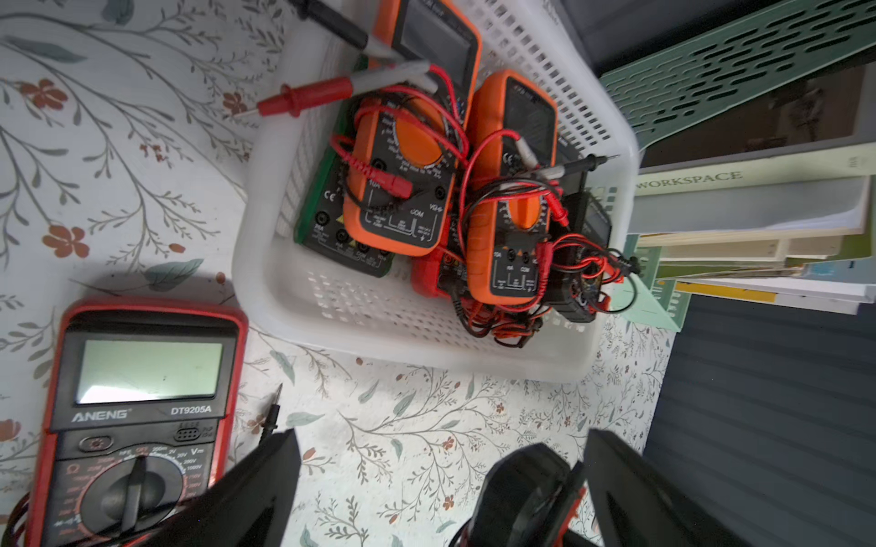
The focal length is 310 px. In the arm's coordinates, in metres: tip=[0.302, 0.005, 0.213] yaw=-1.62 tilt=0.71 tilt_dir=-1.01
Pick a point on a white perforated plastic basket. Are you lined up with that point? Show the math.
White perforated plastic basket: at (315, 302)
Where the gripper would land if lowered vertically: (340, 356)
Error right in the image ~ -0.006 m
Error up in the image ~ 0.026 m
Image right, in the arm's axes = (cos(yaw), sin(yaw)) = (cos(-1.62), sin(-1.62)) = (-0.049, -0.999)
Image up, in the arm's axes = (-sin(yaw), cos(yaw)) = (0.999, -0.049)
Move = error right * image right + error up * image up = -0.006 * (-0.049, -0.999) + 0.026 * (0.999, -0.049) = (0.026, 0.005) m
Target = tip + move = (0.302, 0.005) + (0.026, 0.005) = (0.328, 0.010) m
Length of the move = sqrt(0.026**2 + 0.005**2) = 0.026 m
Lined up (within 0.02 m)? 0.026 >= 0.02, so no
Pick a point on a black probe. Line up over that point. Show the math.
Black probe: at (269, 420)
Where the gripper would land if lowered vertically: (340, 356)
Error right in the image ~ -0.029 m
Error up in the image ~ -0.069 m
Image right, in the arm's axes = (cos(yaw), sin(yaw)) = (cos(-1.62), sin(-1.62)) = (-0.049, -0.999)
Image up, in the arm's axes = (-sin(yaw), cos(yaw)) = (0.999, -0.049)
Move = error right * image right + error up * image up = -0.029 * (-0.049, -0.999) + (-0.069) * (0.999, -0.049) = (-0.068, 0.032) m
Target = tip + move = (0.302, 0.005) + (-0.068, 0.032) = (0.234, 0.037) m
Length of the move = sqrt((-0.068)**2 + 0.032**2) = 0.075 m
Lined up before the move (within 0.02 m)? 0.075 >= 0.02, so no
